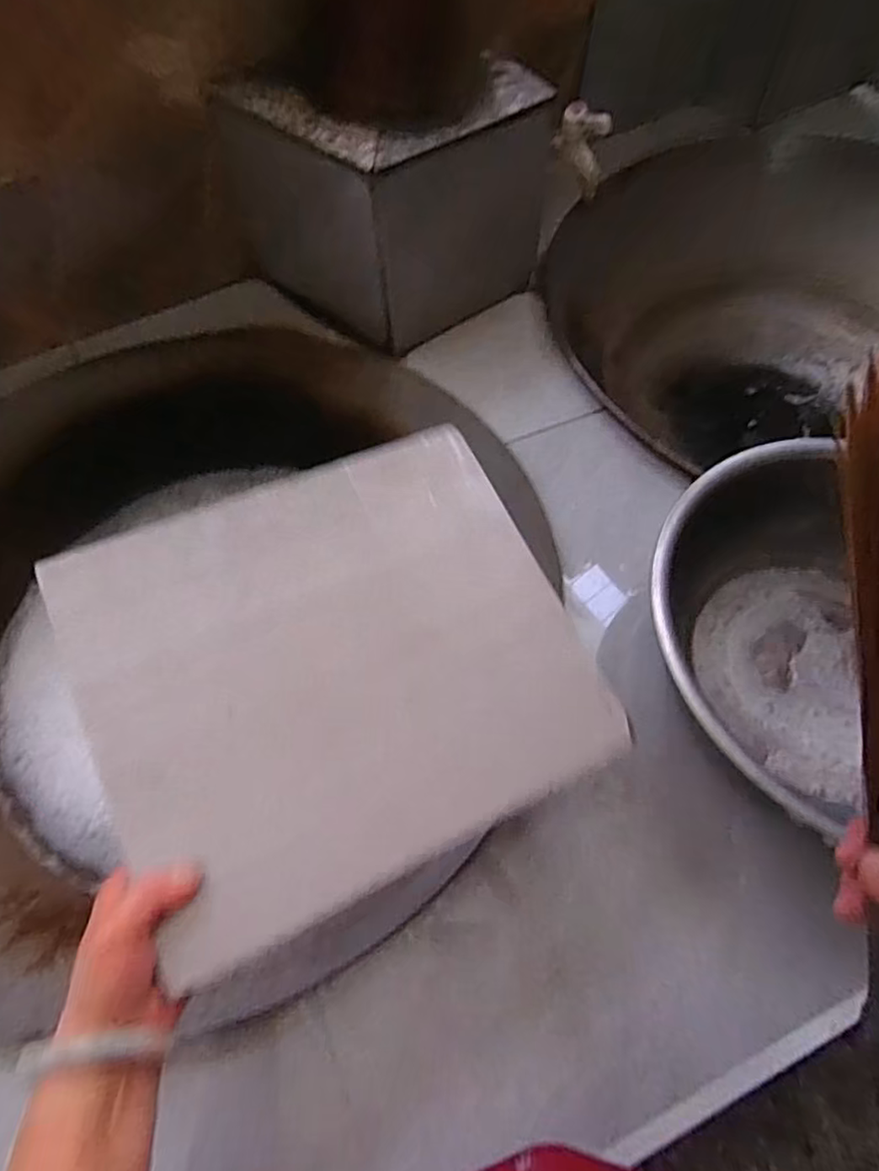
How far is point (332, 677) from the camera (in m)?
0.403
